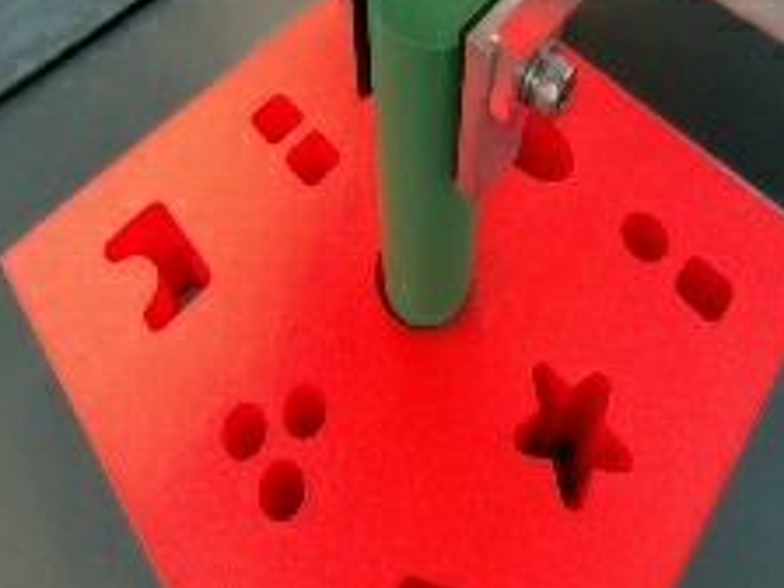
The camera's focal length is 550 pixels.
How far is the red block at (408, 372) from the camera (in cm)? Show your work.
True size ≈ 24.5 cm
Opposite edges: (66, 204), (704, 517)
Size in pixels = √((704 − 66)² + (517 − 204)²) = 711 px
Depth = focal length × true size ÷ size in pixels = 550 × 24.5 ÷ 711 = 19.0 cm
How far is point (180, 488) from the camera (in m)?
0.169
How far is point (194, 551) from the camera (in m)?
0.161
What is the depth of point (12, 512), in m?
0.214
